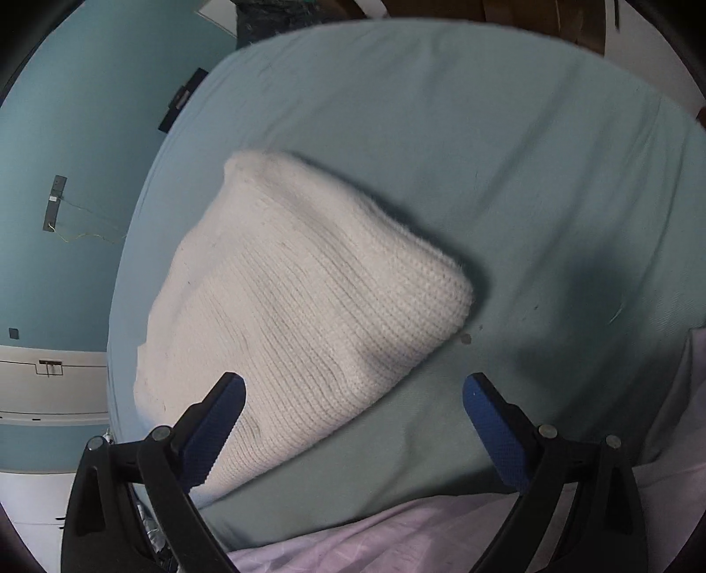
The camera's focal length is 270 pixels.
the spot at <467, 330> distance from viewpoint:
6.6 inches.
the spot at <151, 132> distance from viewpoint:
42.9 inches.
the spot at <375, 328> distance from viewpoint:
6.7 inches.
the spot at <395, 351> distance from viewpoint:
6.6 inches.
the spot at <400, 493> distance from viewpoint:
6.8 inches.
